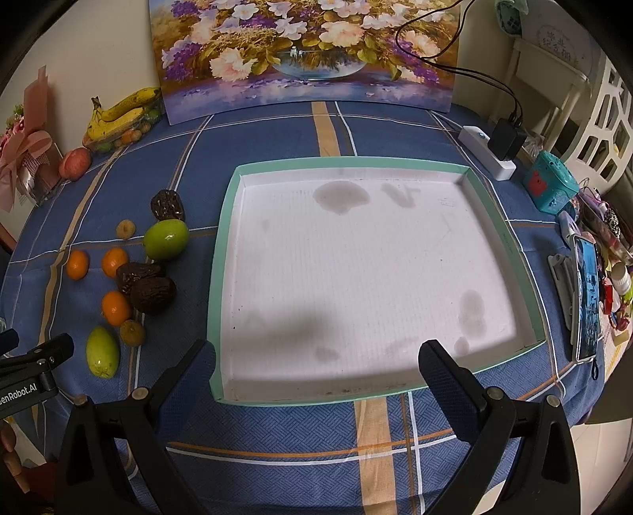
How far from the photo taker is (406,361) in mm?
177

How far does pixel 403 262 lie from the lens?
218 millimetres

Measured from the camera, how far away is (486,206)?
0.769 feet

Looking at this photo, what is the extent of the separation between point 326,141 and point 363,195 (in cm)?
11.2

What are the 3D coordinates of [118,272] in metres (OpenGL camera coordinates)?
(-0.197, 0.000, -0.184)

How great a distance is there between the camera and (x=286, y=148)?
0.295 metres

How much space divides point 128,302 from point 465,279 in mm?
335

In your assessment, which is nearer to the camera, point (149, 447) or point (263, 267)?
point (149, 447)

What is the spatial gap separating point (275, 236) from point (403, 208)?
14.2 centimetres

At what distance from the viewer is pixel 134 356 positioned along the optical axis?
17.4 centimetres

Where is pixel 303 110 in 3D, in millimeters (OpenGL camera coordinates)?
(-21, 284, -358)

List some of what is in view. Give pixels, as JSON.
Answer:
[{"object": "flower painting", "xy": [309, 52]}]

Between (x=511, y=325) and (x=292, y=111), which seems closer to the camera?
(x=511, y=325)

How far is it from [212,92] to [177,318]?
0.416 m

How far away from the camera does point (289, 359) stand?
180mm

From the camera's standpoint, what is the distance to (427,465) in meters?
0.133

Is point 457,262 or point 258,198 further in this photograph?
point 258,198

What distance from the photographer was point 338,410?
0.161m
